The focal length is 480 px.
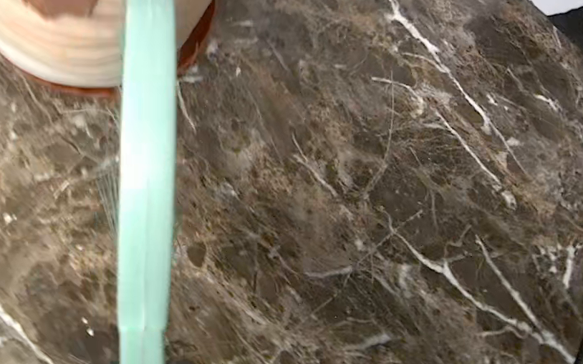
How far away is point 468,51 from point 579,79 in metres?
0.137

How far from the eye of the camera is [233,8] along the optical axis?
44.3 cm

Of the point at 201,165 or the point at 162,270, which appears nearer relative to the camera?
the point at 162,270

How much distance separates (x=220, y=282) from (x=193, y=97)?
14.1 cm

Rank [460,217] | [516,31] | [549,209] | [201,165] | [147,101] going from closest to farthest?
1. [147,101]
2. [201,165]
3. [460,217]
4. [549,209]
5. [516,31]

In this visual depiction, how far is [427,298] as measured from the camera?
47.0 centimetres

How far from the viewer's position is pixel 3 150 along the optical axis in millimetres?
317

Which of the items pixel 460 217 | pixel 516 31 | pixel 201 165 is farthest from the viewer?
pixel 516 31

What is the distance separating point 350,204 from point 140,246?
14.95 inches

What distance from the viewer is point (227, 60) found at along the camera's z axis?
0.427 meters

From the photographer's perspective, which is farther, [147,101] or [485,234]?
[485,234]

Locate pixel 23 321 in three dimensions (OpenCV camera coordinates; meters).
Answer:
(-0.180, 0.092, 0.306)

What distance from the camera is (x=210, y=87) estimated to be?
41.4 centimetres

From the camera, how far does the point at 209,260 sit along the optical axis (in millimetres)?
382

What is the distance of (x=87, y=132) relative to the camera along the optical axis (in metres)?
0.352

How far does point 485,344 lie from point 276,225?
0.643 feet

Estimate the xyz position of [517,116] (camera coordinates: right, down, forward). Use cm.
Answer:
(21.2, -6.7, 57.2)

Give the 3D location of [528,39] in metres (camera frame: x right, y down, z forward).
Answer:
(0.243, -0.150, 0.611)

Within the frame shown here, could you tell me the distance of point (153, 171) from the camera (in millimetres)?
81

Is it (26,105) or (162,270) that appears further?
(26,105)

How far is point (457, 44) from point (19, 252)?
1.537 ft

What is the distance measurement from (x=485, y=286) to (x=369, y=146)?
14.3 cm

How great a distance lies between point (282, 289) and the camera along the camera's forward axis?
1.335ft
